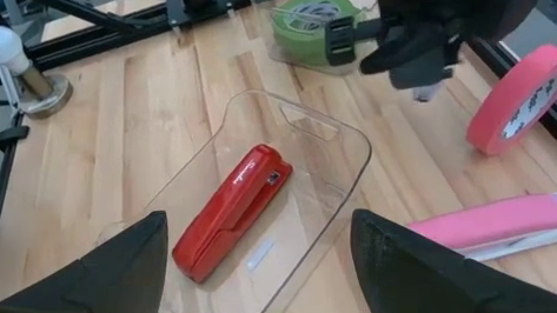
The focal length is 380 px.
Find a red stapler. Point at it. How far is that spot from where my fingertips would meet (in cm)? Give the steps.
Where the fingertips would meet: at (263, 226), depth ≈ 10.9 cm
Red stapler: at (246, 192), depth ≈ 42.1 cm
Forward = object depth - fingertip depth = 42.1 - 10.9 = 31.2 cm
Right of the fingertips ≈ 1.2 cm
Down from the fingertips ≈ 1.5 cm
Total distance = sqrt(forward^2 + right^2 + down^2) = sqrt(31.2^2 + 1.2^2 + 1.5^2) = 31.3 cm
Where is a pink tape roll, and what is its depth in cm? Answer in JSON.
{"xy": [531, 86], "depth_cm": 35.1}
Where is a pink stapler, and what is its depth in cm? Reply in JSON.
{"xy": [501, 228], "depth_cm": 32.6}
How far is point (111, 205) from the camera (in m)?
0.527
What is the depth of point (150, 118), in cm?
61.0
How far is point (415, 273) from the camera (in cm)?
7.6
